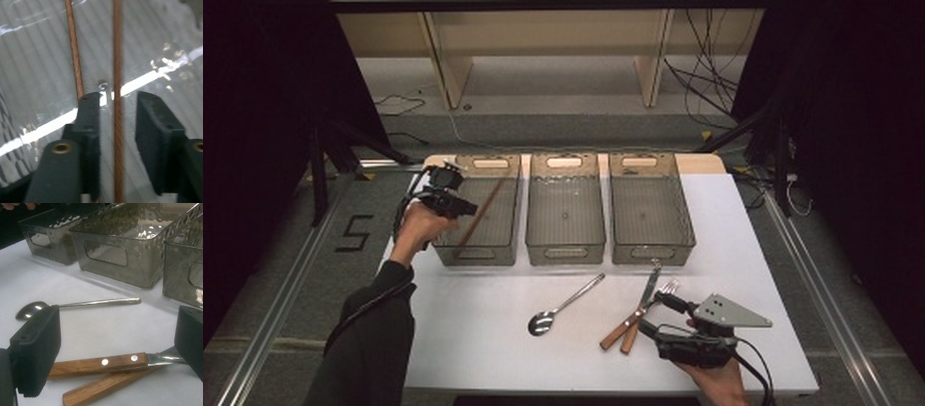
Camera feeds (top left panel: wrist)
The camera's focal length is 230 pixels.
<question>Quick sanity check: point (82, 72) more than 100 millimeters out from the camera?</question>
<answer>yes</answer>
<question>Is it point (156, 101) or the thin brown sticks at (117, 73) that's farther from the camera? Answer in a sentence.</question>
<answer>As for point (156, 101) and the thin brown sticks at (117, 73), the farther away is the thin brown sticks at (117, 73).</answer>
<question>Along the viewing direction, how far away is point (190, 169)? Answer in a sentence.</question>
<answer>Point (190, 169) has a depth from the camera of 66 millimeters.</answer>
<question>Tell me the distance from the viewpoint to point (4, 26). Answer in a sentence.</question>
<answer>Point (4, 26) lies at roughly 200 millimeters from the camera.</answer>
<question>From where this photo was taken, how far away is point (190, 107)? Answer in a sentence.</question>
<answer>The z-distance from the camera to point (190, 107) is 184 millimeters.</answer>
<question>Guess how far point (104, 196) is from the lens. Answer in a sentence.</question>
<answer>Point (104, 196) has a depth from the camera of 165 millimeters.</answer>
